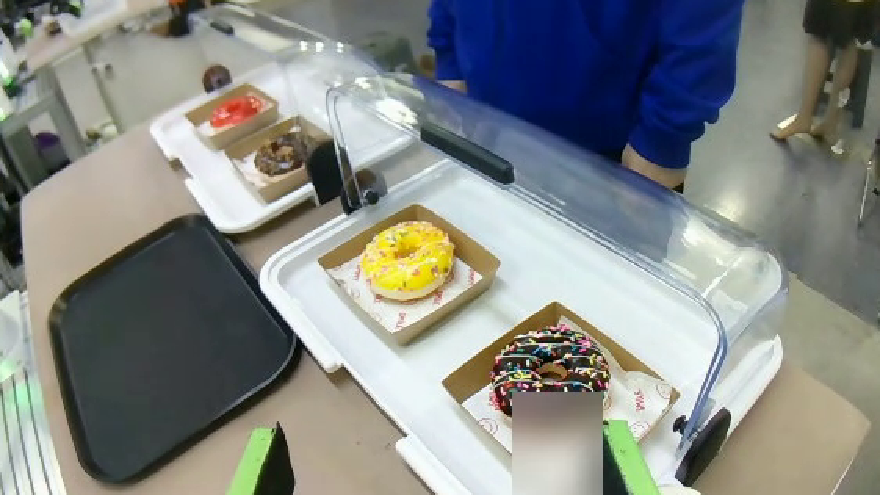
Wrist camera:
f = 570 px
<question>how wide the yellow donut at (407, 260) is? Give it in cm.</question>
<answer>8.8 centimeters.</answer>
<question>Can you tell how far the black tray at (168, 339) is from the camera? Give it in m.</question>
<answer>0.548 meters.</answer>
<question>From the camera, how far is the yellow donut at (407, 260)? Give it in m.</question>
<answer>0.544 meters.</answer>
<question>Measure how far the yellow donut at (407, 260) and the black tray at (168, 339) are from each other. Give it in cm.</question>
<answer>28.2 centimeters.</answer>
